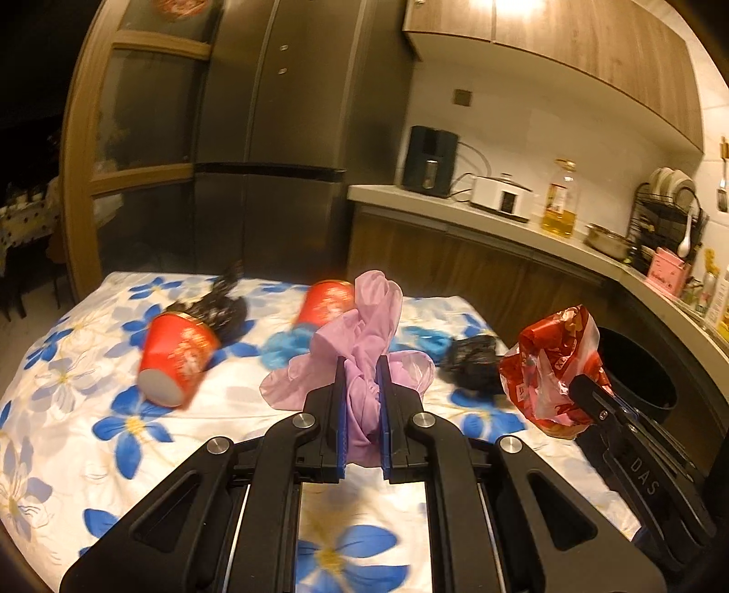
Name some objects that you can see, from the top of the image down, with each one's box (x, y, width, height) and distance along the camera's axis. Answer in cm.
gray refrigerator: [194, 0, 220, 283]; 71.5 cm
black air fryer: [402, 126, 57, 72]; 102.6 cm
cooking oil bottle: [542, 159, 37, 78]; 91.3 cm
white toaster: [470, 173, 63, 50]; 93.5 cm
black plastic bag: [166, 262, 81, 85]; 30.7 cm
red paper cup: [137, 312, 83, 95]; 22.2 cm
black plastic bag: [440, 334, 63, 61]; 28.7 cm

